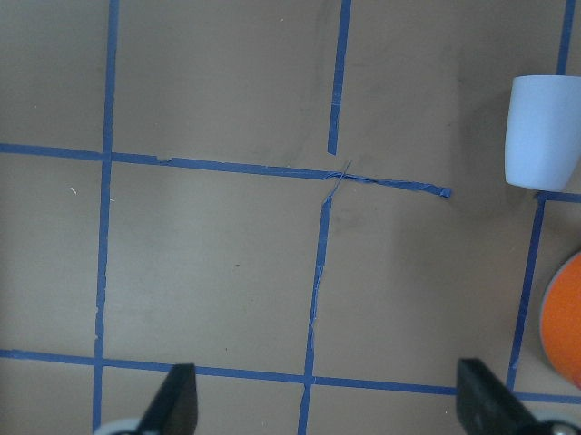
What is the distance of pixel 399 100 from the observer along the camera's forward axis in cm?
45.4

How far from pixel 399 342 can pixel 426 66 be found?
0.31 m

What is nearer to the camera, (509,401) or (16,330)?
(509,401)

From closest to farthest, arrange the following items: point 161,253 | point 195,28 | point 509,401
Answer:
1. point 509,401
2. point 195,28
3. point 161,253

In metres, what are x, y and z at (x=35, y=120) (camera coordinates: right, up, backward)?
(-0.278, 0.106, -0.456)

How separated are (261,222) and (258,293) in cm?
8.2

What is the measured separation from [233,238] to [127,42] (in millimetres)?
237

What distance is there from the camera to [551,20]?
444mm

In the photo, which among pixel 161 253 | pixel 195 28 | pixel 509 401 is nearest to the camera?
pixel 509 401

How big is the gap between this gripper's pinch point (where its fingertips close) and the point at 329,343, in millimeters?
343

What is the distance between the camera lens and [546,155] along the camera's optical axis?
1.318 ft

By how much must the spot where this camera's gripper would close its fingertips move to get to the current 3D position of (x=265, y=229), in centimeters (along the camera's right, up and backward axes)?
(-4.2, 4.4, -31.3)

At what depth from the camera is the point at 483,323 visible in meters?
0.49

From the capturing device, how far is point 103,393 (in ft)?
1.64

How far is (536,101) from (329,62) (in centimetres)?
20.5

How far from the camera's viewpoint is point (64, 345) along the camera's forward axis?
1.613 feet

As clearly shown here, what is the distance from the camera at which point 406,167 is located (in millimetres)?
464

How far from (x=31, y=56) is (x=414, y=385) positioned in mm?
562

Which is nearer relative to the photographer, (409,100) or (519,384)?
(409,100)

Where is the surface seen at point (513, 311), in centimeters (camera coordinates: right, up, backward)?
(25.4, -10.8, -48.5)

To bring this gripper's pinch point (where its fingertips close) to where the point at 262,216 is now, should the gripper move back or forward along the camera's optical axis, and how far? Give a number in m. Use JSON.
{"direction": "forward", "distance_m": 0.311}

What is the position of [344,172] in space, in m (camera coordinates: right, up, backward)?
(0.057, 0.050, -0.465)

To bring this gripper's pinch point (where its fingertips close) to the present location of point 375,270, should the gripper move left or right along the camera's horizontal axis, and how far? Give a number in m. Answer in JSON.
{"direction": "right", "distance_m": 0.082}

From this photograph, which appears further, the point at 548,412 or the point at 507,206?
the point at 548,412

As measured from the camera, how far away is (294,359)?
493 millimetres

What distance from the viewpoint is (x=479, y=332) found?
1.602ft

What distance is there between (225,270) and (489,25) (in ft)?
1.28
